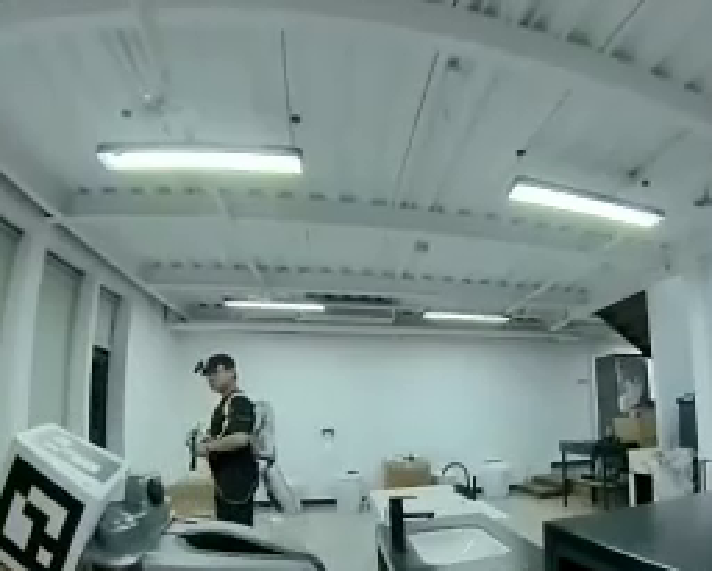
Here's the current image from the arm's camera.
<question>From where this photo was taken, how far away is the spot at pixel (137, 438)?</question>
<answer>~5.06 m</answer>
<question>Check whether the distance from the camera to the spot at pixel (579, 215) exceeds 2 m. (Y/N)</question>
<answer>Y</answer>
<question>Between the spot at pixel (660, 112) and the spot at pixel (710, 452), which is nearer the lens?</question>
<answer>the spot at pixel (660, 112)</answer>
